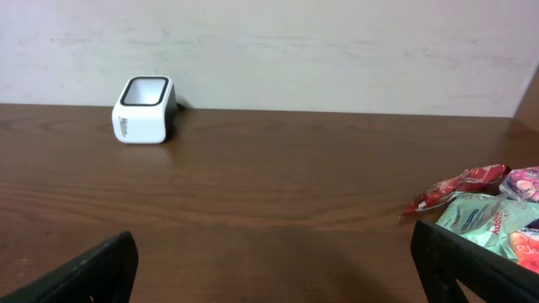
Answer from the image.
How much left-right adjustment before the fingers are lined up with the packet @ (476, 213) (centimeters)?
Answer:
From here, 23.4 centimeters right.
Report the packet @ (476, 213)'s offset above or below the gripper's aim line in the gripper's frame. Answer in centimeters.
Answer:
The gripper should go 12.0 centimeters down.
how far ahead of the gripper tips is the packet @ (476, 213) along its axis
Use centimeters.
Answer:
I'd say 17.8 centimeters.
